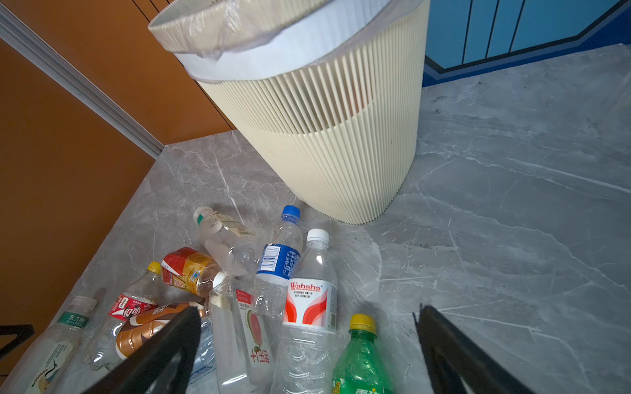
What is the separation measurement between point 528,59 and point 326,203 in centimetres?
44.7

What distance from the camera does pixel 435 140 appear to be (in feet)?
1.254

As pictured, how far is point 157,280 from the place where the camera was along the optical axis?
16.57 inches

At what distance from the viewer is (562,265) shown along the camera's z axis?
0.238m

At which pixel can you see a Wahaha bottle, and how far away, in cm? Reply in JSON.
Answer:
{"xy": [309, 299], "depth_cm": 26.0}

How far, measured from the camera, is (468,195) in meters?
0.313

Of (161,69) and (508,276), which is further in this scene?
(161,69)

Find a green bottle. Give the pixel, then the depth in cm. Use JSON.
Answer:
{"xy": [362, 361], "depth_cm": 22.8}

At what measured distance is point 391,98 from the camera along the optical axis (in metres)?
0.215

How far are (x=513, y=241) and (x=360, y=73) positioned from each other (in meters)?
0.269

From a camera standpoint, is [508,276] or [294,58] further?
[508,276]

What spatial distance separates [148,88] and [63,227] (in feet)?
1.358

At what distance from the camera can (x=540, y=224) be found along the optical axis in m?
0.265

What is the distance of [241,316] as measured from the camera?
0.287 meters

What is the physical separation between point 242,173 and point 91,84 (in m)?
0.533

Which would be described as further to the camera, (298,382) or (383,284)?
(383,284)

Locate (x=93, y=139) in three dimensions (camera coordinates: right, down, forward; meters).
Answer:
(-0.640, -0.144, 0.657)

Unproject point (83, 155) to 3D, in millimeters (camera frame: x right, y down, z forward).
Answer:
(-647, -95, 634)

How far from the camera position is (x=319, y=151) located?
0.218 metres
